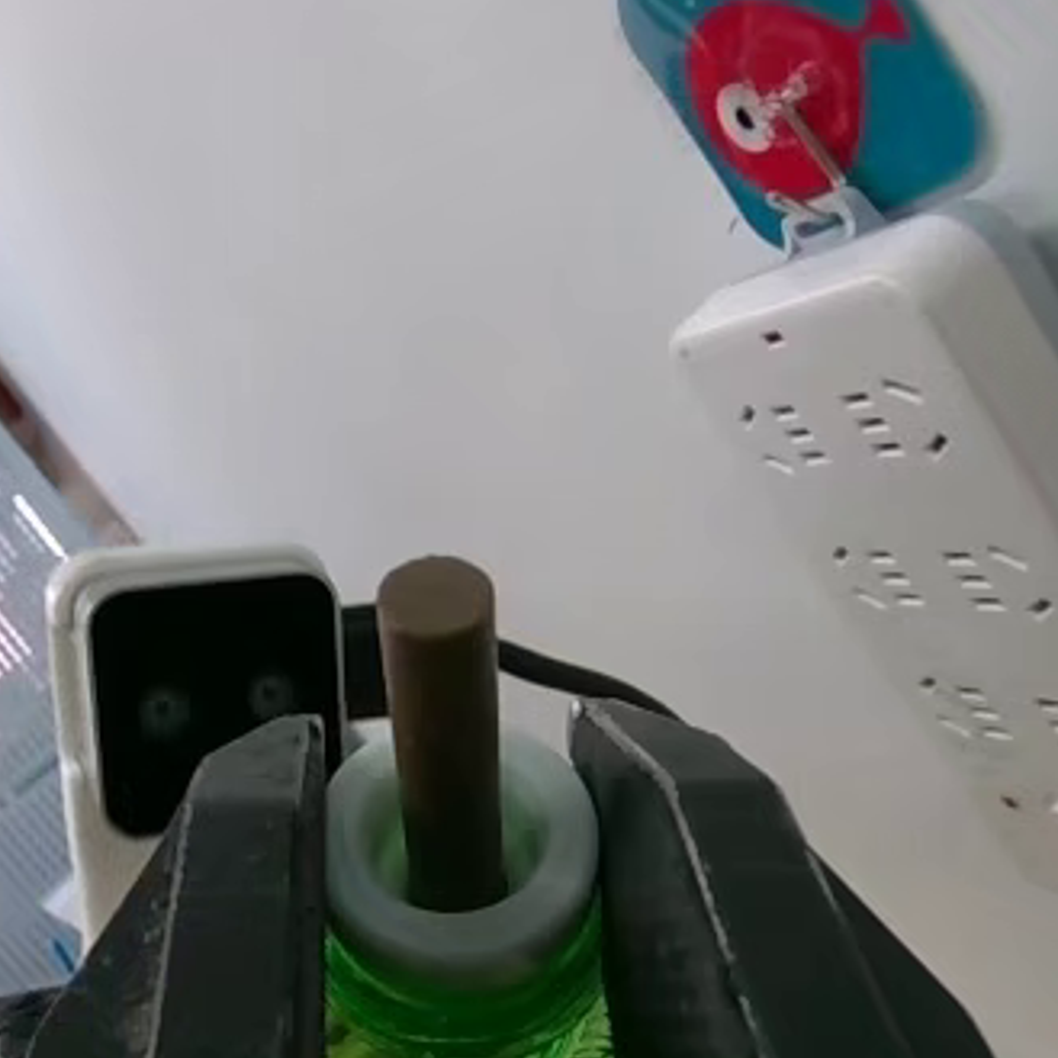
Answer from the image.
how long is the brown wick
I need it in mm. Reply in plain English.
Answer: close to 25 millimetres
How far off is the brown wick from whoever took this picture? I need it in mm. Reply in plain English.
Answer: 82 millimetres.
